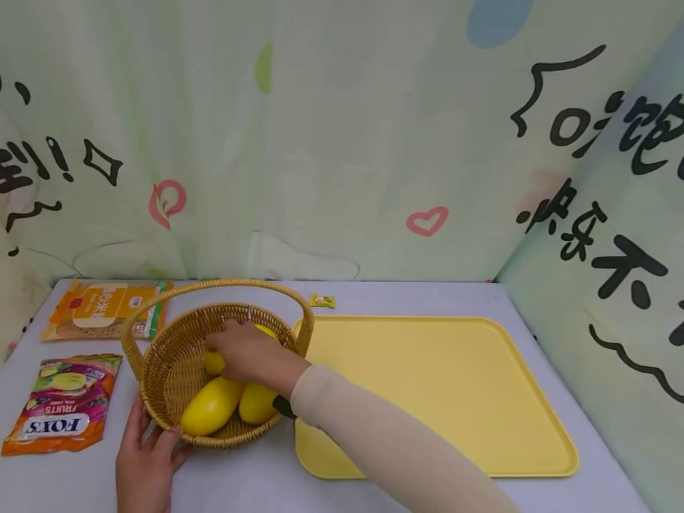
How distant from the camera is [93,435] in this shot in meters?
0.469

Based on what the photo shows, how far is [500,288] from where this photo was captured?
86.9 centimetres

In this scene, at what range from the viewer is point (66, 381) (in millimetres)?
495

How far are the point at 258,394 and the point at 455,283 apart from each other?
0.574 m

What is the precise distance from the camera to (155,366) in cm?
53.4

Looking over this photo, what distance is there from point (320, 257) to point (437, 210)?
0.254 m

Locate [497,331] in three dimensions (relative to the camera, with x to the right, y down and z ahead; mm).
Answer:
(293, 160, 726)

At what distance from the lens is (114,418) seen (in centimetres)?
49.9

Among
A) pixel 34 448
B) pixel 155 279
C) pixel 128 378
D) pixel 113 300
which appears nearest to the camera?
pixel 34 448

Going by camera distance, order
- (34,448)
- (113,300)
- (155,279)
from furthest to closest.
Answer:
(155,279), (113,300), (34,448)

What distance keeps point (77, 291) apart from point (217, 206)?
0.346 m

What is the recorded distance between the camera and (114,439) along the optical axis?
476mm

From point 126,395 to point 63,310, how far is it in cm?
23.0

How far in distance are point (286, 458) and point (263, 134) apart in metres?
0.551

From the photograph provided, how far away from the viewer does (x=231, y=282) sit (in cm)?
39.0

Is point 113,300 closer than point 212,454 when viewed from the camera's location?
No

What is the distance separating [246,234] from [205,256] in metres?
0.104

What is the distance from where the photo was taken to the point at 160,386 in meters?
0.536

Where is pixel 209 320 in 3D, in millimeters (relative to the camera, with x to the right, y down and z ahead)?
(-245, 133, 618)

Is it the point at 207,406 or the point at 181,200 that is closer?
the point at 207,406

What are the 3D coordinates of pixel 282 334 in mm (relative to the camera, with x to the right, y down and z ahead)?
(-105, 155, 609)

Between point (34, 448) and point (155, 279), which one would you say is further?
point (155, 279)

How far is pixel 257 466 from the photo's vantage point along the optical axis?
0.481 metres
